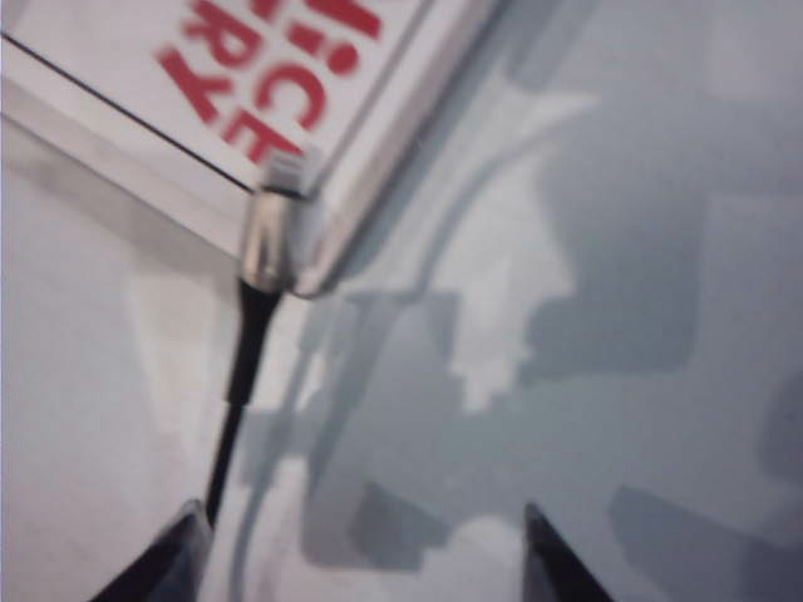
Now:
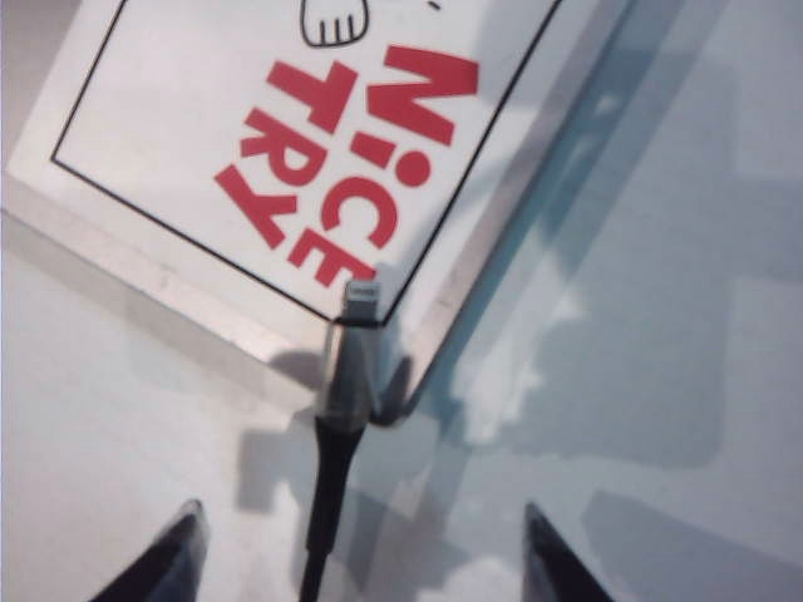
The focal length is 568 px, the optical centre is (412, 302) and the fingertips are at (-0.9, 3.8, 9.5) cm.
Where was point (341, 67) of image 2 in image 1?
out of view
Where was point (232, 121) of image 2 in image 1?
[175, 3]
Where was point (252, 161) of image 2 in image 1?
[192, 43]
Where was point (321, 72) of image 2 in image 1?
out of view
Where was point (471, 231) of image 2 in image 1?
[391, 121]
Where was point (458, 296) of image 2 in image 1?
[378, 182]
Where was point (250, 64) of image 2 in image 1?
out of view
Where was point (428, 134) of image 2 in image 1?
[357, 26]
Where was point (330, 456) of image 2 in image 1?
[250, 315]
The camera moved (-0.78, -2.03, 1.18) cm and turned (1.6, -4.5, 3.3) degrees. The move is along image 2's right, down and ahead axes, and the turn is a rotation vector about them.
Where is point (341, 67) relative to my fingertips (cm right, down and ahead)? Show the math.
Same point in image 1: out of view, so can't triangulate
Depth: about 10.6 cm
Right of the camera = (x - centre x) * depth / focal length = (341 - 412) * 10.6 / 568 = -1.3 cm
Down from the camera = (y - centre y) * depth / focal length = (67 - 302) * 10.6 / 568 = -4.4 cm
Offset = (right, down, depth) - fingertips = (-1.3, -4.4, 10.6) - (-0.9, 3.8, 9.5) = (-0.4, -8.2, 1.1) cm
If I closed now, would that point be between the fingertips? no
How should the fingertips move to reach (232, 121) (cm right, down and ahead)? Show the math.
Same point in image 1: (175, 3)
Lens distortion: small
With the camera's turn undone = (175, 3) rotated by (-1.6, 4.5, -3.3) degrees = (213, 44)
Disparity in y = 44 - 121 = -77 px
Pixels from centre = 44 - 302 = -258 px
Depth = (focal length * move down - pixels from centre * move ahead) / disparity = (568 * (-2.03) - (-258) * 1.18) / (-77) = (-1153.04 - (-304.44)) / (-77) = -848.6 / (-77) = 11.0 cm
Right of the camera = (x - centre x) * depth / focal length = (232 - 412) * 11.0 / 568 = -3.5 cm
Down from the camera = (y - centre y) * depth / focal length = (121 - 302) * 11.0 / 568 = -3.5 cm
Offset = (right, down, depth) - fingertips = (-3.5, -3.5, 11.0) - (-0.9, 3.8, 9.5) = (-2.6, -7.3, 1.5) cm
If I closed now, would that point be between the fingertips? no
